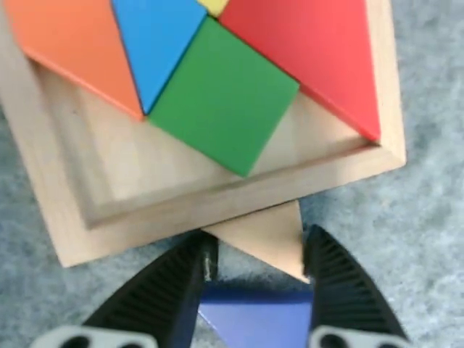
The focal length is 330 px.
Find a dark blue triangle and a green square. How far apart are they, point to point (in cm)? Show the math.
Dark blue triangle: at (257, 320), depth ≈ 12.1 cm
Green square: at (225, 109), depth ≈ 9.8 cm
Gap across the image ≈ 7.4 cm
Depth gap = 12.1 - 9.8 = 2.3 cm
Total distance = √(gap across the image² + depth gap²) = √(7.4² + 2.3²) = 7.7 cm
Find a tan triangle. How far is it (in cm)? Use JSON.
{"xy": [267, 235], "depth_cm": 11.5}
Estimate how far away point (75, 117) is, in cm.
9.6
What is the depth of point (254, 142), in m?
0.10
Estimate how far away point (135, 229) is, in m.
0.10
